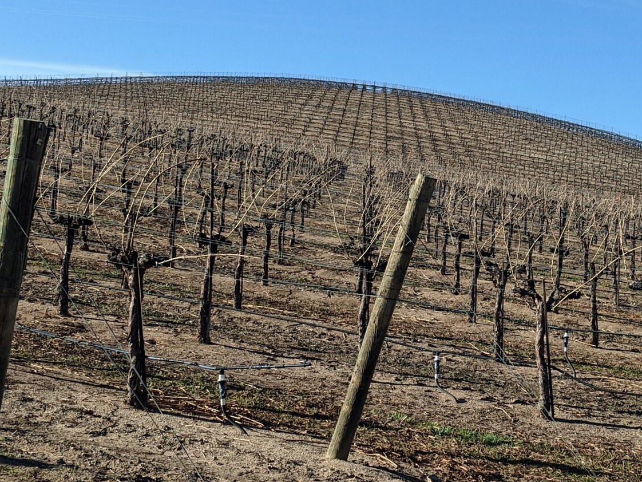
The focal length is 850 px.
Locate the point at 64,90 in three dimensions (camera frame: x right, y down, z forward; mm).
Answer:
(-20499, -12177, 71785)

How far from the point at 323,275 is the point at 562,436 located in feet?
39.6

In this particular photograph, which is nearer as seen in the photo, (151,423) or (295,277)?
(151,423)

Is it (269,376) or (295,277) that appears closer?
(269,376)

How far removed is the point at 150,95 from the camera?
7444cm

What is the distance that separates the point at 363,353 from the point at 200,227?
10867mm

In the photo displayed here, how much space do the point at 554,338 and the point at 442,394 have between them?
6721 mm

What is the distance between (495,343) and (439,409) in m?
4.41

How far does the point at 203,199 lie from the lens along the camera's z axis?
19.4 m

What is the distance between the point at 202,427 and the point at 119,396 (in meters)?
1.05

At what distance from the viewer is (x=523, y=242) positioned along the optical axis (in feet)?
99.0

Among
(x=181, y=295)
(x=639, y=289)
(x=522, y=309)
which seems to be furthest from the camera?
(x=522, y=309)

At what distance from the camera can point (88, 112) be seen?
50.5 metres

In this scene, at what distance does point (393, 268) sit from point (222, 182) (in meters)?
16.0

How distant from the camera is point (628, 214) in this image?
34.2 meters

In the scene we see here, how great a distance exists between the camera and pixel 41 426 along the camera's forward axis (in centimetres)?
664

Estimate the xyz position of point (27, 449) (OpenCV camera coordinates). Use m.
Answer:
(-1.97, 1.42, 6.05)

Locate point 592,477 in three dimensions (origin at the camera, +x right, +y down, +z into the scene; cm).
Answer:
(228, 199, 688)

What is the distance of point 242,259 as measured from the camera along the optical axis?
14.2m

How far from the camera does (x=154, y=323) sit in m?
12.2

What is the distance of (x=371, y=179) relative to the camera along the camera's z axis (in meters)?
38.2

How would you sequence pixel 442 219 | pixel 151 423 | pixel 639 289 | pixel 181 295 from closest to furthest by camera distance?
pixel 151 423
pixel 639 289
pixel 181 295
pixel 442 219

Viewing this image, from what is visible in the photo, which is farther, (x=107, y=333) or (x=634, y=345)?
(x=634, y=345)
